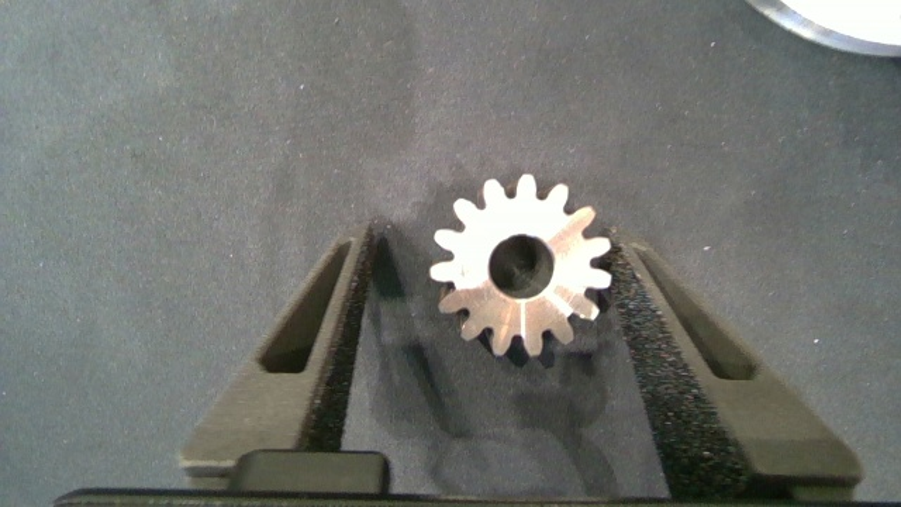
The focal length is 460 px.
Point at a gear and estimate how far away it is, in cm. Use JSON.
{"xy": [521, 273], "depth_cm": 12.9}
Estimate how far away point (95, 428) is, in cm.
13.3
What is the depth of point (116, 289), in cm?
13.1
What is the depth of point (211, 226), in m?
0.131
